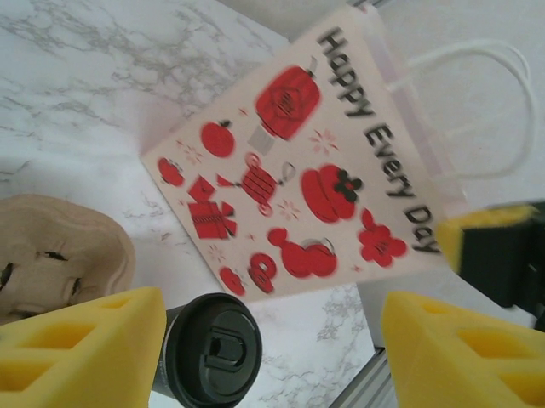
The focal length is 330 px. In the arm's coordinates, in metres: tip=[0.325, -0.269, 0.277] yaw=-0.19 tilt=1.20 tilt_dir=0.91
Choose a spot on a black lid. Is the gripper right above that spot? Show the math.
Black lid: pixel (213, 354)
Going straight down, the gripper lands at: (10, 340)
Error right in the image ≈ 0.096 m
Error up in the image ≈ -0.007 m
Image right, in the arm's axes = (cos(yaw), sin(yaw)) = (cos(-0.19), sin(-0.19)) = (0.982, -0.189)
Image up, in the arm's axes = (-sin(yaw), cos(yaw)) = (0.189, 0.982)
Move = error right × image right + error up × image up = 0.096 × (0.982, -0.189) + (-0.007) × (0.189, 0.982) = (0.093, -0.025) m
Target = tip + move = (0.325, -0.269) + (0.093, -0.025) = (0.418, -0.294) m
Distance to move = √(0.093² + (-0.025)²) = 0.096 m
Lined up (within 0.02 m)? 0.096 ≥ 0.02, so no
